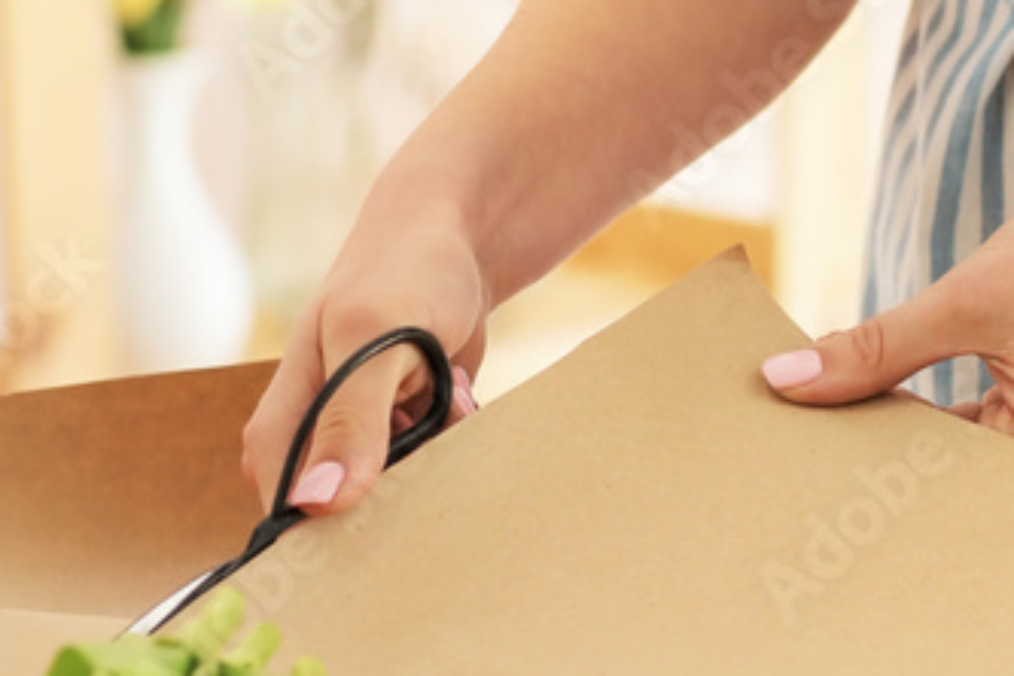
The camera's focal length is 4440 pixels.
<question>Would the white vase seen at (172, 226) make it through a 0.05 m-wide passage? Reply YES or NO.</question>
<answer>NO</answer>
